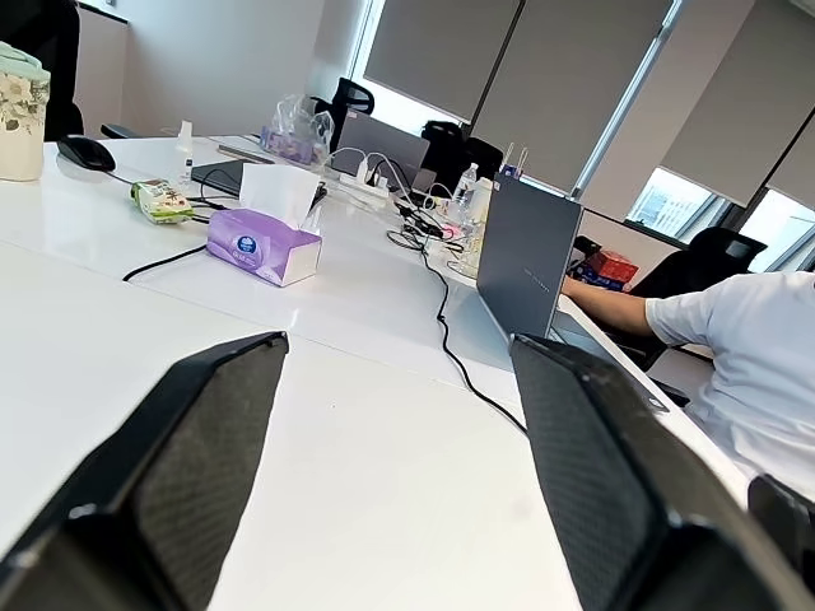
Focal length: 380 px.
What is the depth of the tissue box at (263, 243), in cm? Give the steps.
Physical size ~ 8.0 cm
Edges: (251, 273), (274, 219)
Apparent size = sqrt((274 - 251)**2 + (273 - 219)**2) = 59 px
Distance = focal length * physical size / apparent size = 380 * 8.0 / 59 = 51.5 cm
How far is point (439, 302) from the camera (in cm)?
69.9
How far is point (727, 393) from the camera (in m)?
0.84
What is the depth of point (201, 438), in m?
0.06
